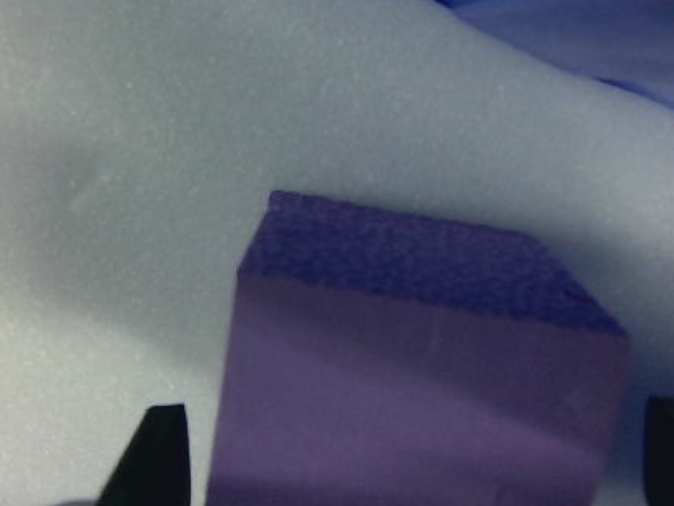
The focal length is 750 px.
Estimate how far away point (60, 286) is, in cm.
17.1
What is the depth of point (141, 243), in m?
0.170
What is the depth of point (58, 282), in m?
0.171
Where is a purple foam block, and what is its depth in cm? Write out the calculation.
Position in the image: (414, 411)
Edge pixels: (226, 362), (615, 416)
Size in the image = √((615 - 226)² + (416 - 362)²) = 393 px
Physical size ≈ 6.0 cm
Depth = focal length · physical size / size in the image = 750 · 6.0 / 393 = 11.5 cm
